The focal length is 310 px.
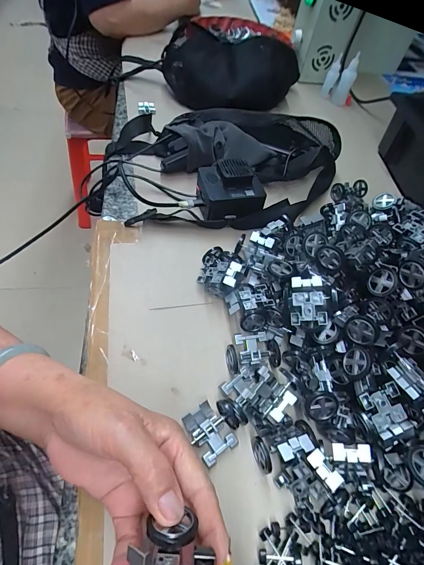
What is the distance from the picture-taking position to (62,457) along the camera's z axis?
0.708 ft

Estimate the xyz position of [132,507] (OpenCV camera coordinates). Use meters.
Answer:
(-0.054, 0.154, 0.216)

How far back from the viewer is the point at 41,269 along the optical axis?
1118 millimetres

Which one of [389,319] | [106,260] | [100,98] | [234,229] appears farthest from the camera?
[100,98]

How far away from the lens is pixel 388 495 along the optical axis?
260 mm

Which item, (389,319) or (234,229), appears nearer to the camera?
(389,319)

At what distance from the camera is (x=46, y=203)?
1778 millimetres

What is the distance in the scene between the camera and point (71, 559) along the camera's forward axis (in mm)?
226

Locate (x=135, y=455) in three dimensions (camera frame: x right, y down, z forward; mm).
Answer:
(-43, 97, 177)

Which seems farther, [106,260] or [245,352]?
[106,260]

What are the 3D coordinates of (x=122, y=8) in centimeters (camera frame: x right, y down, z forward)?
(-19.4, -59.8, 68.7)

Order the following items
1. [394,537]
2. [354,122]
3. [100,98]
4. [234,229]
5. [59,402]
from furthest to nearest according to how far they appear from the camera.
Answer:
1. [100,98]
2. [354,122]
3. [234,229]
4. [394,537]
5. [59,402]

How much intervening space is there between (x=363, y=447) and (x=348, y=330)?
9.3 cm

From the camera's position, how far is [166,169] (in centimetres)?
46.7

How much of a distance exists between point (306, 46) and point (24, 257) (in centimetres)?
102.4

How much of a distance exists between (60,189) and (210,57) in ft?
4.66

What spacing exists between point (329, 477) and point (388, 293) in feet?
0.54

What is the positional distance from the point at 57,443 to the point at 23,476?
0.415 feet

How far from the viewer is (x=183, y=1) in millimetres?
763

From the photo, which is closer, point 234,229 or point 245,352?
point 245,352

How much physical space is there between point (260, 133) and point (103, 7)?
1.738ft

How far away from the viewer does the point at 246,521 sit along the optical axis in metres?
0.24

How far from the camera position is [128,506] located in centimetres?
21.6
